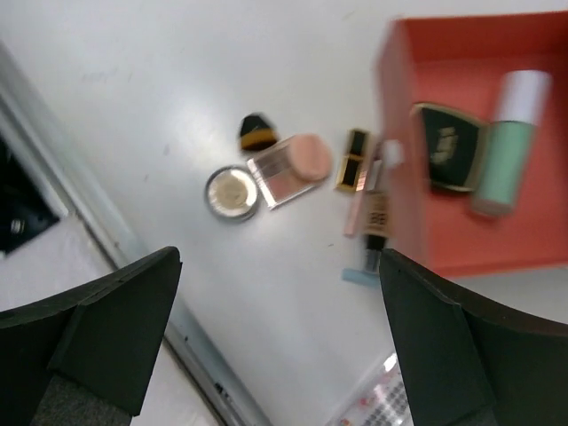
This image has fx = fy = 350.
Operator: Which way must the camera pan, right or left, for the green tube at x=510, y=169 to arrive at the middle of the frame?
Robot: Right.
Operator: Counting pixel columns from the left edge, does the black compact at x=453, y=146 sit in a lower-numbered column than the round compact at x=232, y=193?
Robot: No.
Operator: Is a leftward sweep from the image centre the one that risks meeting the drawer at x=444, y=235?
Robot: No.
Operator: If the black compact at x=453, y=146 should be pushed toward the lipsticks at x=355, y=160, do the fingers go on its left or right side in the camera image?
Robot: Right.
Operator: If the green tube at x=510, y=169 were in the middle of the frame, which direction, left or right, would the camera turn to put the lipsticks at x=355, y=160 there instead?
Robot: Left.
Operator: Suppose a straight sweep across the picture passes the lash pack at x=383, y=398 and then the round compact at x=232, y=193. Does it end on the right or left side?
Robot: Left.
